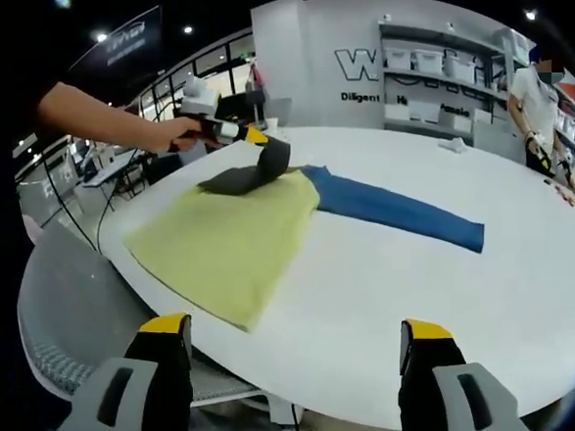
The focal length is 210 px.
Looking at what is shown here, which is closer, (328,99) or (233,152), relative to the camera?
(233,152)

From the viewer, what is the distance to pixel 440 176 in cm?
44.0

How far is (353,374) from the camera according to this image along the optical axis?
133 millimetres

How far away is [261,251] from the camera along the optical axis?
11.36 inches

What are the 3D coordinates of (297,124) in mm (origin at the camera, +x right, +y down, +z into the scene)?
(127, -1225, 2613)

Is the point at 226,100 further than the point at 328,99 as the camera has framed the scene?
Yes

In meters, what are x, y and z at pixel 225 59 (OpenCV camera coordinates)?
(-1.208, -3.052, 3.057)

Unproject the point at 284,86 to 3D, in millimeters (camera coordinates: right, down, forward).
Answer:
(-47, -1709, 2369)

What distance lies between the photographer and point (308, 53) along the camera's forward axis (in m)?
2.092

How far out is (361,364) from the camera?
13.9 centimetres

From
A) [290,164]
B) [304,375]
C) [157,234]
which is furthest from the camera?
[290,164]

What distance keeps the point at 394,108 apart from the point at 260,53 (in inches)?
75.18

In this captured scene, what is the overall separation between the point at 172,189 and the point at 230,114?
2735mm

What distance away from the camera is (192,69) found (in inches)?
133.61

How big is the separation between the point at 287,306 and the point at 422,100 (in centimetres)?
280.0

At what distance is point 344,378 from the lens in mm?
131

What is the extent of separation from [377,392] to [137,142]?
0.478 m

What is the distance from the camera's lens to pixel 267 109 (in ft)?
8.027

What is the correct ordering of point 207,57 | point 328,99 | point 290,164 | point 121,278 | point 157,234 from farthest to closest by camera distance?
point 207,57 → point 328,99 → point 290,164 → point 157,234 → point 121,278

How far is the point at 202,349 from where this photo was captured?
16.7 centimetres

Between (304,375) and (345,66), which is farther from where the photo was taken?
(345,66)

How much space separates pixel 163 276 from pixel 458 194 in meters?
0.604

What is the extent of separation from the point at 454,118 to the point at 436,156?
66.55 inches
